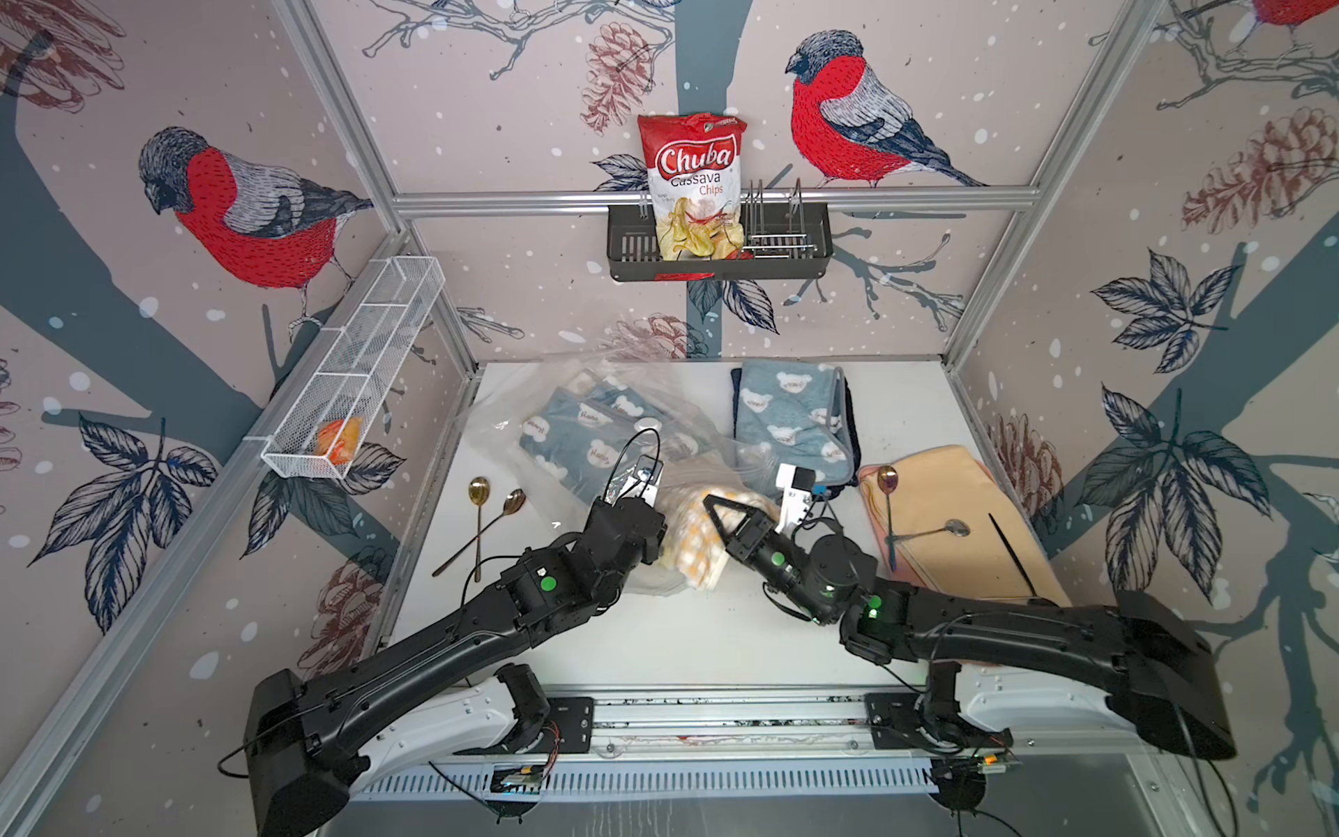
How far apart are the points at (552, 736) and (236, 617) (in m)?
0.441
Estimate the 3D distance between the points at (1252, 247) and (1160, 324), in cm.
14.0
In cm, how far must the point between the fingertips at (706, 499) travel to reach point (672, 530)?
6.2
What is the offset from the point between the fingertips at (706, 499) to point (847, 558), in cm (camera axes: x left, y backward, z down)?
-14.1, 15.3, 3.2
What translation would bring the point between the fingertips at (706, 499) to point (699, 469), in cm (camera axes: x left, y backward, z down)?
0.2, -26.1, -0.6
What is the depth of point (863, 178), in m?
0.967
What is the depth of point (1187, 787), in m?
0.703
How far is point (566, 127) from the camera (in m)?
0.883
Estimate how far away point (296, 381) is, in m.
0.711
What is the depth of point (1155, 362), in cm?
73.3
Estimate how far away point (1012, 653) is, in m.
0.481
